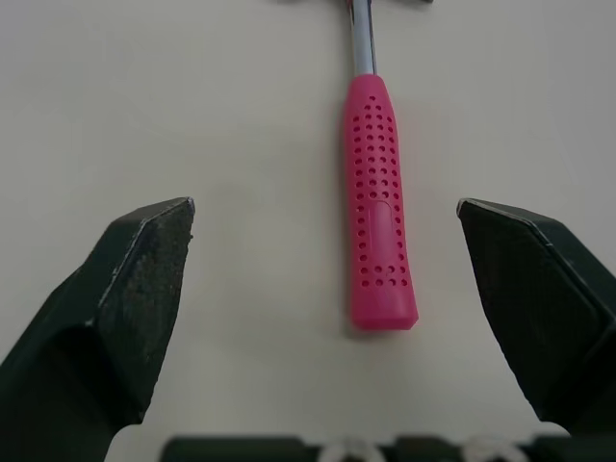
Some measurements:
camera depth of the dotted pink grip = 124 millimeters
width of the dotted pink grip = 20 millimeters
